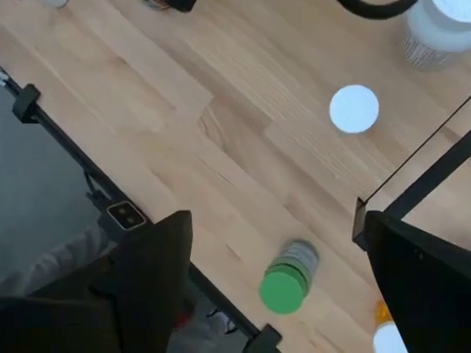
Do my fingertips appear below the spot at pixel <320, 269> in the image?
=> No.
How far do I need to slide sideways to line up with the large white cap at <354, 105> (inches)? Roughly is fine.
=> Right: 3 inches.
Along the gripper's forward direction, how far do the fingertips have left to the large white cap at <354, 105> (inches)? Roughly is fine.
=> 8 inches.
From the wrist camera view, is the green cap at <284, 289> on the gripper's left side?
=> No.
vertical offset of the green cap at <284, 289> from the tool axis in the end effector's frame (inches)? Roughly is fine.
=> Down: 7 inches.
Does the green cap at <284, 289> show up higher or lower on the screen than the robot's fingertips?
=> Lower.
